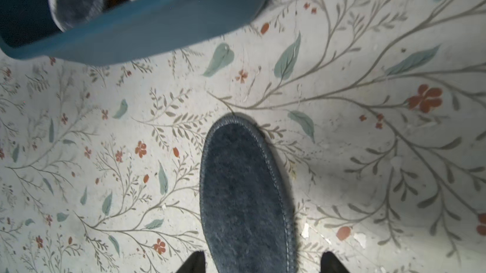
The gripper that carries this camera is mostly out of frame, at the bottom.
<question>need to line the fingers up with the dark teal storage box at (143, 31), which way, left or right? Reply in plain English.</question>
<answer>For alignment with the dark teal storage box at (143, 31), the direction of travel is left.</answer>
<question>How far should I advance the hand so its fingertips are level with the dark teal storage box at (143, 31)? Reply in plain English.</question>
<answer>To be level with the dark teal storage box at (143, 31), the gripper must still advance 8.3 cm.</answer>
